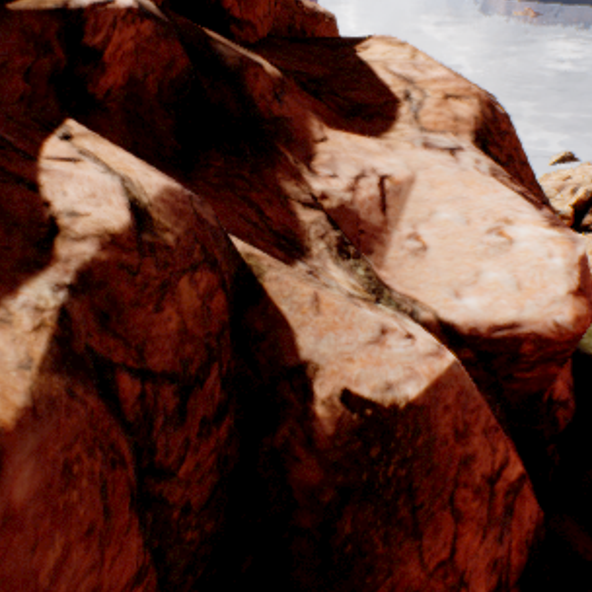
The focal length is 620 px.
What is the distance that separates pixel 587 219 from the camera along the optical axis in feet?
151

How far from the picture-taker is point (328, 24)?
33280mm

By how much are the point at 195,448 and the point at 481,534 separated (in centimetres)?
612

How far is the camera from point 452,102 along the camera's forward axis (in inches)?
809

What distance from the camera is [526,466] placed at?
2063 cm

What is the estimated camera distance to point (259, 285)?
38.5ft

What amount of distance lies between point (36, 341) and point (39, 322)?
0.33 m

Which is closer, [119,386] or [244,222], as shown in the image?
[119,386]

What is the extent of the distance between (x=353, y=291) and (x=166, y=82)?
21.4 ft

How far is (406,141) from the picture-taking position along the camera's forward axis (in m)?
18.9

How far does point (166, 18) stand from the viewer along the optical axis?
14.3m

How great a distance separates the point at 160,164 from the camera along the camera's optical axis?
1352cm

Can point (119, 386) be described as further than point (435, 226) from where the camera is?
No

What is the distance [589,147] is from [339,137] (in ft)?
193

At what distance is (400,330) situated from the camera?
12155 millimetres

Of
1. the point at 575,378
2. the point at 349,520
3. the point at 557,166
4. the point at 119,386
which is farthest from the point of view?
the point at 557,166

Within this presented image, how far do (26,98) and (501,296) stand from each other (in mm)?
11410

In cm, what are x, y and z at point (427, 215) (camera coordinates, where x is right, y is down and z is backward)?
(341, -226, -1683)

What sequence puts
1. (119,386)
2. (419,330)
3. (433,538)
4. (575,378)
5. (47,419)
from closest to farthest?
(47,419)
(119,386)
(433,538)
(419,330)
(575,378)

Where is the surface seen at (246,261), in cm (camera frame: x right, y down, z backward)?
(-99, -71, -1185)

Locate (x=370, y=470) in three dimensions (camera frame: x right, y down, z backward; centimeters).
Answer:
(116, 276, -1110)

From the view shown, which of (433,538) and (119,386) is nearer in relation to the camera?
(119,386)

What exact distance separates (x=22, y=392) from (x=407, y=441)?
6873 mm
